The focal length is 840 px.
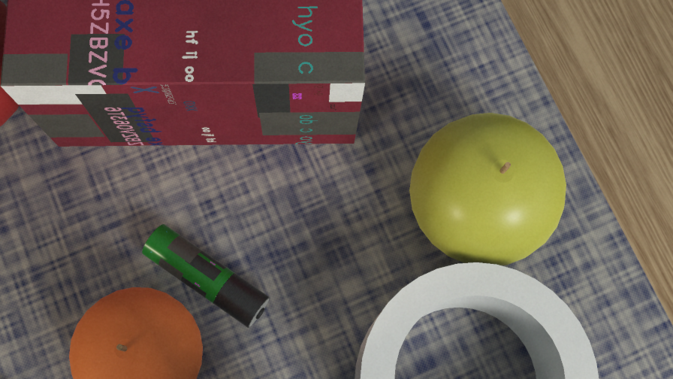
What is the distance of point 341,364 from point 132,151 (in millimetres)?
155

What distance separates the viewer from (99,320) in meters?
0.369

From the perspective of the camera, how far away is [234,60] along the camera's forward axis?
0.362m

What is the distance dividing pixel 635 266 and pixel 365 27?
0.192 metres

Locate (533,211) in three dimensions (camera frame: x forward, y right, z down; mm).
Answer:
(376, 88, 10)

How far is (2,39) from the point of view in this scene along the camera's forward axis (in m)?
0.394

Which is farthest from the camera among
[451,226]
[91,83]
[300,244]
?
[300,244]

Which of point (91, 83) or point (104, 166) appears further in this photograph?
point (104, 166)

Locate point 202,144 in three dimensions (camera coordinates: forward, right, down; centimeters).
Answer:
(44.1, -7.0, -2.4)

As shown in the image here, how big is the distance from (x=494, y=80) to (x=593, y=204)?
3.34 inches

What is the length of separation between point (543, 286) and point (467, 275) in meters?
0.035

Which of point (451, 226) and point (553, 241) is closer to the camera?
point (451, 226)

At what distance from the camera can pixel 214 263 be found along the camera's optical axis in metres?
0.413

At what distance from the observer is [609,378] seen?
1.380 ft

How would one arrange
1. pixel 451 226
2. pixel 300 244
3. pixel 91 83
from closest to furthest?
1. pixel 91 83
2. pixel 451 226
3. pixel 300 244

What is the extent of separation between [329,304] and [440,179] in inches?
3.61

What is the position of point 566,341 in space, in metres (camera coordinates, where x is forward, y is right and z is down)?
(0.377, 0.103, 0.068)

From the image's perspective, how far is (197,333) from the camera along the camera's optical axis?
38.7 centimetres

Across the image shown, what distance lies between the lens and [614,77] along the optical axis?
4.583 feet

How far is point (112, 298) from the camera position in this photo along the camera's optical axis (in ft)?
1.239

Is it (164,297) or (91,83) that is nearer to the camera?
(91,83)

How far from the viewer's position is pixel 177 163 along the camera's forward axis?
44.1 centimetres
